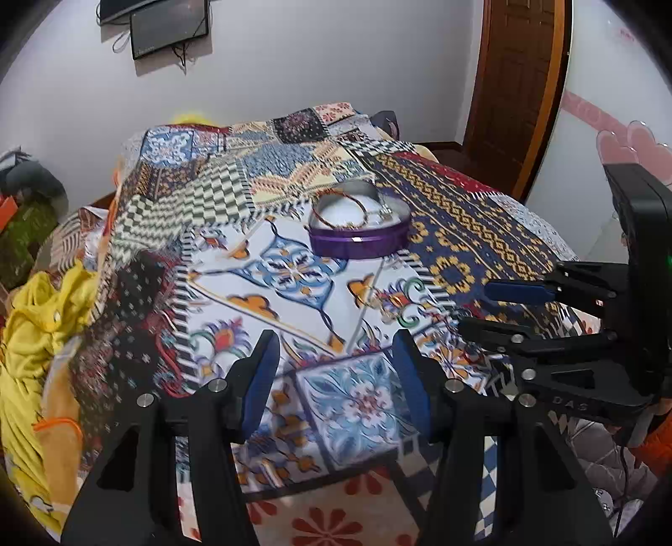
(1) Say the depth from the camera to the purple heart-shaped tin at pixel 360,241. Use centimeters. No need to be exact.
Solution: ~23 cm.
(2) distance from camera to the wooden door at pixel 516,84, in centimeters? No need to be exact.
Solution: ~110 cm.
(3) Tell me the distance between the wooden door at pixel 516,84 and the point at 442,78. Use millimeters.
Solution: ~574 mm.
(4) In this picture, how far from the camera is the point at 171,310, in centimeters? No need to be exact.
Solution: ~16 cm.
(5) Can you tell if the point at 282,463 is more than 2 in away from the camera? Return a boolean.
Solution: True
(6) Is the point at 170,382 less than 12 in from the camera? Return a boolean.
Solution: True
